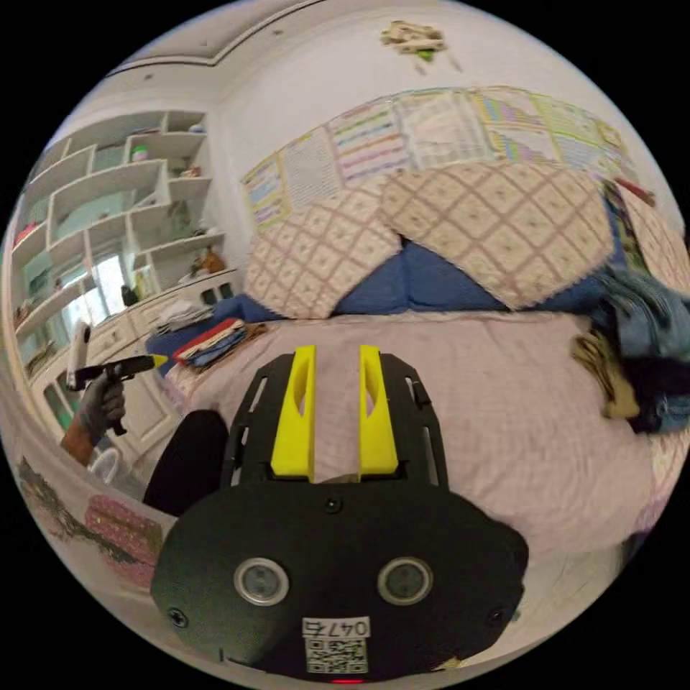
Which sits further from the lens, the spot at (355, 168) or the spot at (489, 318)?
Answer:
As for the spot at (489, 318) and the spot at (355, 168), the farther away is the spot at (355, 168).
What's the depth to the spot at (487, 211) in cm? No need to be exact.
Answer:
Relative to the camera, the spot at (487, 211) sits at a depth of 43 cm.
Could you check if the spot at (203, 406) is closer to the camera than 68 cm? Answer yes or no.
Answer:
Yes.
What depth does the camera see the spot at (181, 254) at in cm? No need to be exact.
Answer:
The estimated depth of the spot at (181, 254) from the camera is 114 cm.
how far apart the spot at (507, 474) and the spot at (203, 406)
(Unit: cm) No need to be exact.
Answer:
The distance from the spot at (507, 474) to the spot at (203, 406) is 63 cm.
Distance of the spot at (507, 474) from the lens in cm? No need to be exact.
Answer:
The depth of the spot at (507, 474) is 16 cm.
